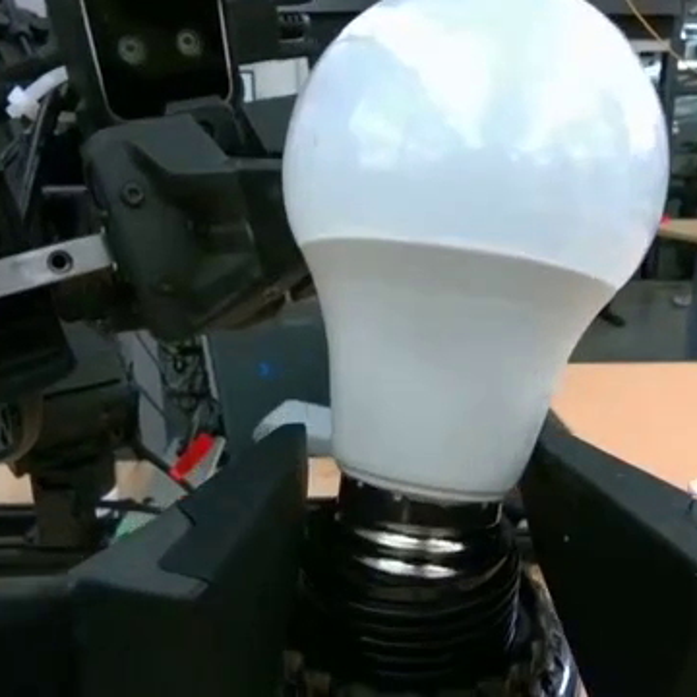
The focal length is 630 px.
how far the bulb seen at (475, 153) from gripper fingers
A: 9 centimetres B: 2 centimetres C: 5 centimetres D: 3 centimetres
C

